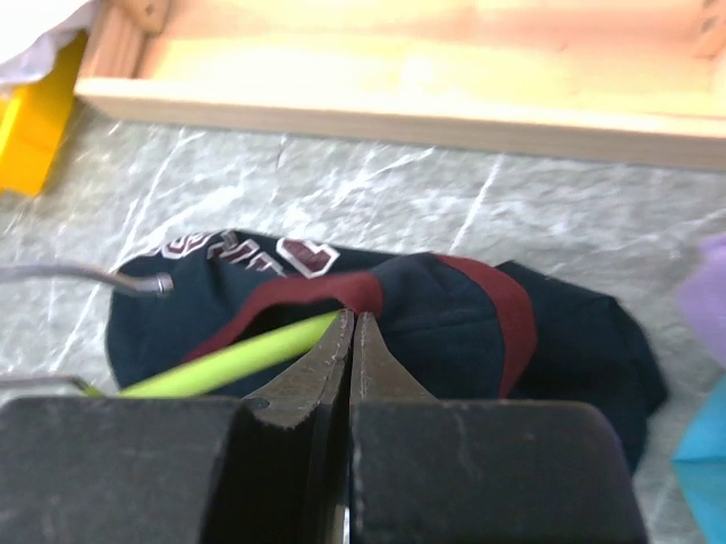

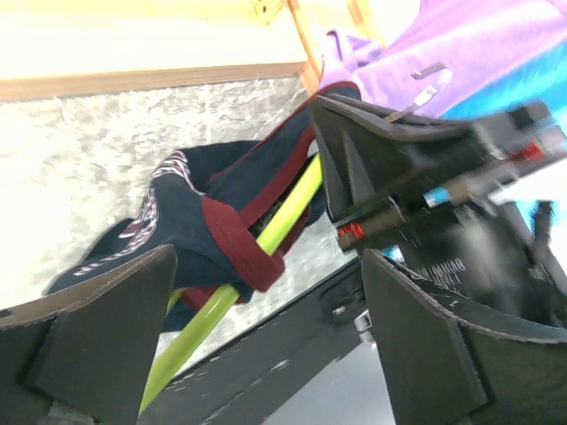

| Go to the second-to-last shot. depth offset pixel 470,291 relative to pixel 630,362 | -62 mm |
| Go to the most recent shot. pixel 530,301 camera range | 140 mm |
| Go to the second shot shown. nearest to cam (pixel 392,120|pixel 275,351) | pixel 392,120 |
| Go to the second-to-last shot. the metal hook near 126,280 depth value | 375 mm |
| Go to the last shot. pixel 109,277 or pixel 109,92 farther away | pixel 109,92 |
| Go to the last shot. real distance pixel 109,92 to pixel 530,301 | 486 mm |
